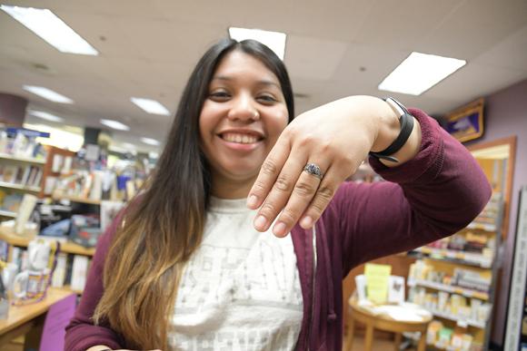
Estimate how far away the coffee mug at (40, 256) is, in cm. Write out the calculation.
Opposite edges: (38, 238), (38, 270)
Physical size ≈ 15.1 cm
Apparent size = 270 − 238 = 32 px
Focal length ≈ 310 px
Distance from the camera = focal length × physical size ÷ apparent size = 310 × 15.1 ÷ 32 = 146.3 cm
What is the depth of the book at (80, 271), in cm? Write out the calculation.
Opposite edges: (81, 255), (76, 291)
Physical size ≈ 28.0 cm
Apparent size = √((81 − 76)² + (291 − 255)²) = 36 px
Distance from the camera = focal length × physical size ÷ apparent size = 310 × 28.0 ÷ 36 = 241.1 cm
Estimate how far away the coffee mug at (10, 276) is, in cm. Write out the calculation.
Opposite edges: (14, 263), (6, 290)
Physical size ≈ 12.4 cm
Apparent size = √((14 − 6)² + (290 − 263)²) = 28 px
Distance from the camera = focal length × physical size ÷ apparent size = 310 × 12.4 ÷ 28 = 137.3 cm
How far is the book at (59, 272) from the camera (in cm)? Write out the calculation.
Opposite edges: (63, 252), (56, 287)
Physical size ≈ 26.9 cm
Apparent size = √((63 − 56)² + (287 − 252)²) = 36 px
Distance from the camera = focal length × physical size ÷ apparent size = 310 × 26.9 ÷ 36 = 231.6 cm
